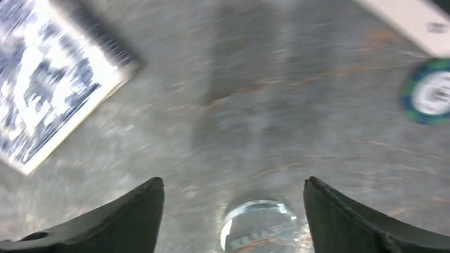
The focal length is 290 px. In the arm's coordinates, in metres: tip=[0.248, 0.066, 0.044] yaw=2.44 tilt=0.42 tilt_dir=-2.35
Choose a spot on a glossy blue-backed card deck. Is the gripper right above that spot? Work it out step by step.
Glossy blue-backed card deck: at (45, 63)
Where the gripper would land: (232, 149)
Gap right in the picture ~ -0.090 m
Gap up in the picture ~ 0.059 m
Picture right, in the arm's axes = (cos(yaw), sin(yaw)) = (cos(2.44), sin(2.44)) = (-0.764, 0.645)
Picture up, in the arm's axes = (-sin(yaw), cos(yaw)) = (-0.645, -0.764)
Move = gap right * picture right + gap up * picture up = -0.090 * (-0.764, 0.645) + 0.059 * (-0.645, -0.764) = (0.031, -0.103) m
New position = tip + move = (0.248, 0.066) + (0.031, -0.103) = (0.279, -0.037) m
Length of the move = sqrt(0.031**2 + (-0.103)**2) = 0.108 m
Lined up (within 0.02 m)? 0.108 >= 0.02, so no
